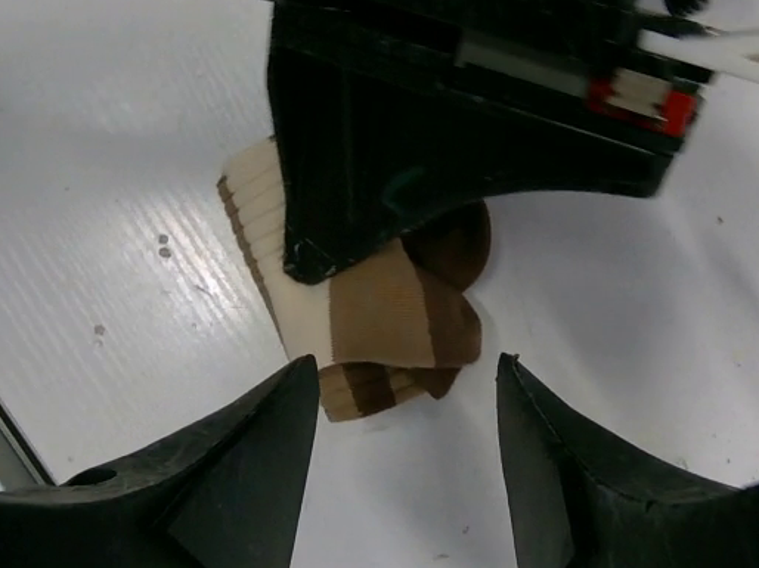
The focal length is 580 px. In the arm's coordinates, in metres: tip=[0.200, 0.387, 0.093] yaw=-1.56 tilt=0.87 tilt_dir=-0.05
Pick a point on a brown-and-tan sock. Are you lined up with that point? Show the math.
Brown-and-tan sock: pixel (392, 331)
Spot straight below the gripper: (402, 358)
Error right in the image: about -0.004 m
Error up in the image: about 0.009 m
Image right, in the arm's axes = (cos(yaw), sin(yaw)) = (cos(-1.56), sin(-1.56)) = (0.011, -1.000)
Image up, in the arm's axes = (-sin(yaw), cos(yaw)) = (1.000, 0.011)
Move = error right * image right + error up * image up = -0.004 * (0.011, -1.000) + 0.009 * (1.000, 0.011) = (0.009, 0.004) m
New position = tip + move = (0.200, 0.387) + (0.009, 0.004) = (0.209, 0.391) m
Length of the move = sqrt(0.009^2 + 0.004^2) = 0.010 m
Lined up (within 0.02 m)? 0.010 < 0.02, so yes
